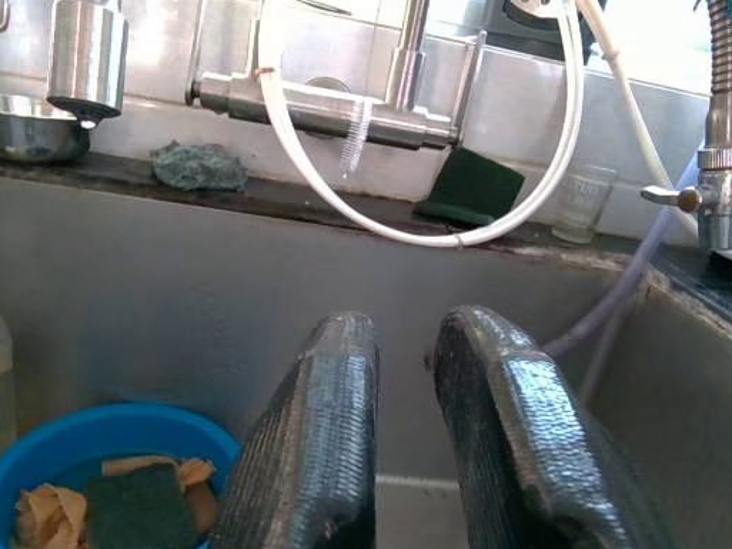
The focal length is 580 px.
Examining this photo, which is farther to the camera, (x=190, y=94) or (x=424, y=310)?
(x=424, y=310)

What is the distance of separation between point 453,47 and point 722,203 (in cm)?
21.3

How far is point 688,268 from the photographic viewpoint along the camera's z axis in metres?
0.430

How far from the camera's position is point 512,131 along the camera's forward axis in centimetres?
45.1

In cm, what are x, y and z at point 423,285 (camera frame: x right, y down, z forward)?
(4.3, 0.9, 42.3)

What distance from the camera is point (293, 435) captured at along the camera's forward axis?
63mm

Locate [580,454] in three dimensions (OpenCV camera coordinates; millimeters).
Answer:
(23, 19, 60)

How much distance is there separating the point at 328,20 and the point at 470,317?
375mm

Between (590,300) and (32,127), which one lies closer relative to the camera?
(32,127)

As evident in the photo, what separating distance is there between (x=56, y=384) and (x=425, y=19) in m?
0.376

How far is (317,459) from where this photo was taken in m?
0.060

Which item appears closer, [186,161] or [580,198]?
[186,161]

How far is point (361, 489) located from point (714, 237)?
0.296 metres

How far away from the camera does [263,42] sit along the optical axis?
1.174 ft

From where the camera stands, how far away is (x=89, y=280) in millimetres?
399

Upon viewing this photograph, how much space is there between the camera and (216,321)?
419 millimetres

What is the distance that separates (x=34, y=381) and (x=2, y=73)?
8.64 inches

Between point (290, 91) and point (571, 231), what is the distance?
0.238 meters

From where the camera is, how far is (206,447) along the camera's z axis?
0.428m

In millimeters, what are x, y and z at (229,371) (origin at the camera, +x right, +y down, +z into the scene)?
(-105, 75, 437)

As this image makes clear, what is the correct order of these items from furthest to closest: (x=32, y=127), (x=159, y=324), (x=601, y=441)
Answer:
(x=159, y=324)
(x=32, y=127)
(x=601, y=441)

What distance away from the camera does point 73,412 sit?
1.356ft

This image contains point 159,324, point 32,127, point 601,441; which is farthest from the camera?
point 159,324
